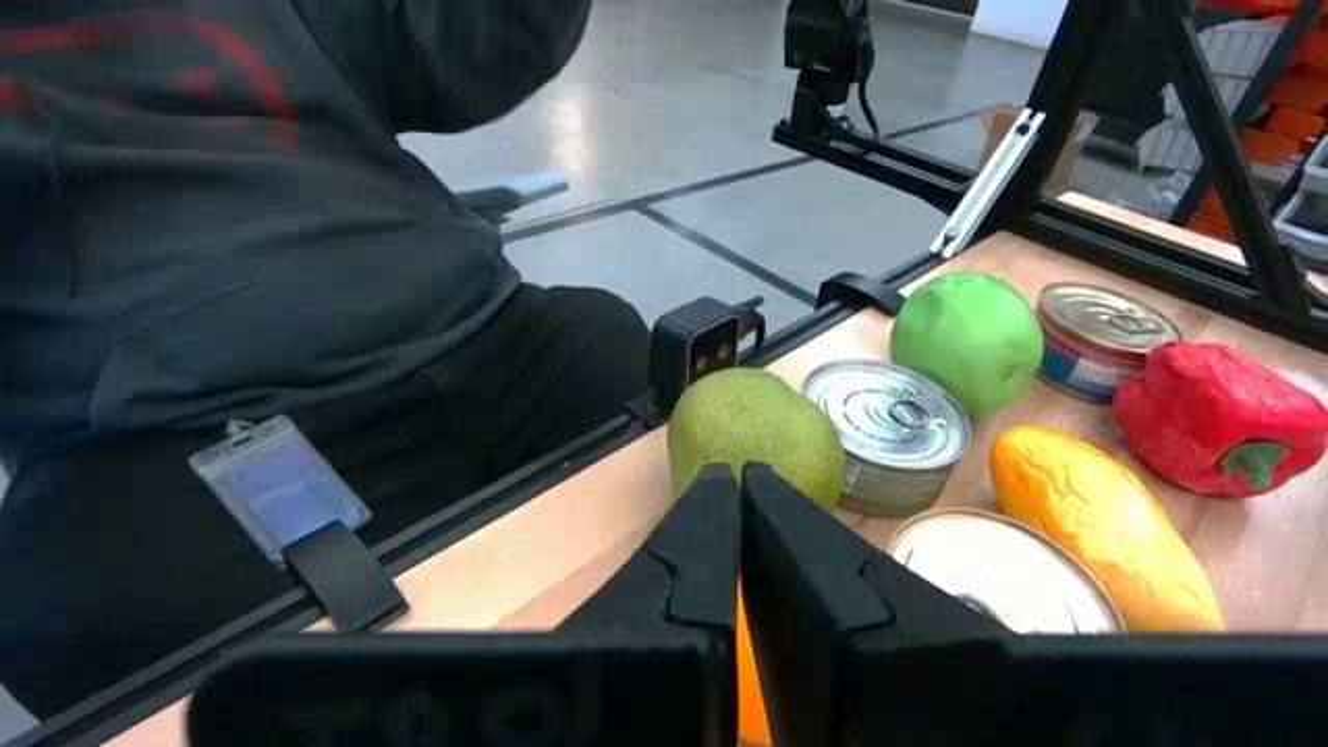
Not the length, the width: how wide is the green apple near [965, 335] (m)?
Answer:
0.079 metres
Measure how far the can near [901, 422] and the red pepper near [1225, 426] are from each other. Measure in m.
Answer:
0.163 metres
Please tell me the depth of the red pepper near [1225, 426] as seen from the camera. Measure in m.
Answer:
0.335 metres
